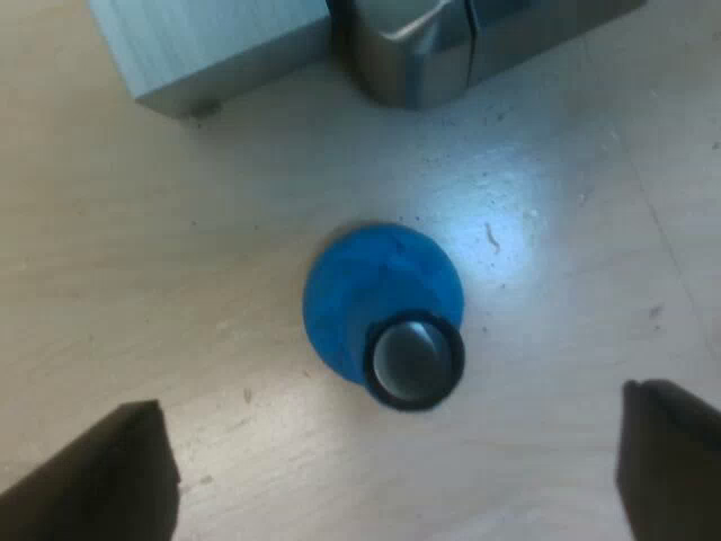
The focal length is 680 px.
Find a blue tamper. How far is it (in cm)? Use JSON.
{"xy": [384, 292], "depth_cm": 17.1}
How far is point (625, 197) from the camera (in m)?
0.222
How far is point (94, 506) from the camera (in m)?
0.091
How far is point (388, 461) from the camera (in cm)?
22.9
